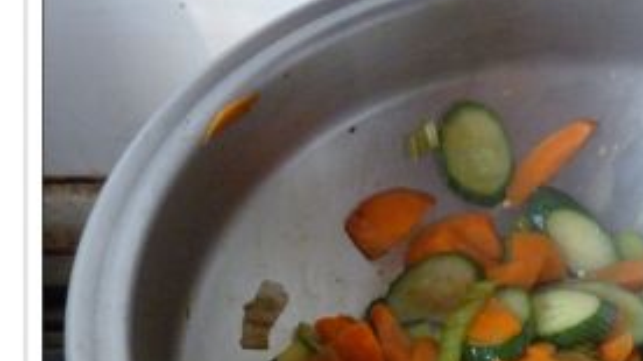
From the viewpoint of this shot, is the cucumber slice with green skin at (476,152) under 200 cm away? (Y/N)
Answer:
Y
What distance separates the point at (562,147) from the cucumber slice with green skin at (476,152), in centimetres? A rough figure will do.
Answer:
3 cm
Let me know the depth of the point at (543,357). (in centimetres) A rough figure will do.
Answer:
72 cm
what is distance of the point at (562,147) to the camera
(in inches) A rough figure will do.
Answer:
30 in
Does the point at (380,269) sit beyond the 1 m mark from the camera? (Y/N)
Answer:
N
